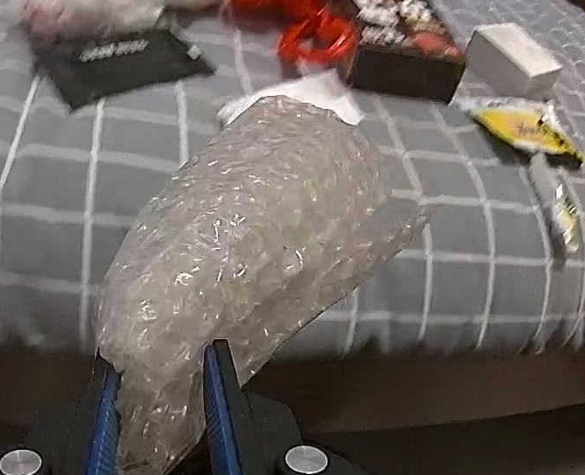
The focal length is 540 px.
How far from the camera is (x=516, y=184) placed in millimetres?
360

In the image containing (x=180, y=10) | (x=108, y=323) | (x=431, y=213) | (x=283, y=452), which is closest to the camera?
(x=283, y=452)

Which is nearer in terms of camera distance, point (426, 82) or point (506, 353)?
point (506, 353)

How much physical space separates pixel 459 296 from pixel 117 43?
0.922ft

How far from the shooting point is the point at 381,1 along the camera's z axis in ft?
1.330

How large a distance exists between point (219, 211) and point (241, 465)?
0.228 feet

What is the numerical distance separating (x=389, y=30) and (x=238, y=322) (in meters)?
0.319

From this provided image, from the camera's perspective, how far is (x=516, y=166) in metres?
0.373

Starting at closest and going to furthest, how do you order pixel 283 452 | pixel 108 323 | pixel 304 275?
pixel 283 452 → pixel 108 323 → pixel 304 275

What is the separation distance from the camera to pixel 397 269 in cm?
30.6

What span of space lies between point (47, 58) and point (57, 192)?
10.8cm

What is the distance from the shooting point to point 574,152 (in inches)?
15.48

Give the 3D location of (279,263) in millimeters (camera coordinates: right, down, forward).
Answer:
(-3, 7, 136)

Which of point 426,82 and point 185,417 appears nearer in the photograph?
point 185,417

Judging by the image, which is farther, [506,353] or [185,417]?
[506,353]

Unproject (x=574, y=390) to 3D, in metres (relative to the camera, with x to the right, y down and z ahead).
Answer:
(0.337, 0.169, 0.545)

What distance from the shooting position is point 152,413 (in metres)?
0.104

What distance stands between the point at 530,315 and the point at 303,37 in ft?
0.891

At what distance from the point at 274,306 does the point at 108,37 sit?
286 millimetres

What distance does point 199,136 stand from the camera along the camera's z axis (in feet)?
1.007

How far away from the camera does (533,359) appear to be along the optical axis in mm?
431

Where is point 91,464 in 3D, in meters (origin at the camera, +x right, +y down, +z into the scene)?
(-0.029, 0.035, 0.073)

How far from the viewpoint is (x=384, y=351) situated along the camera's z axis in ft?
1.037
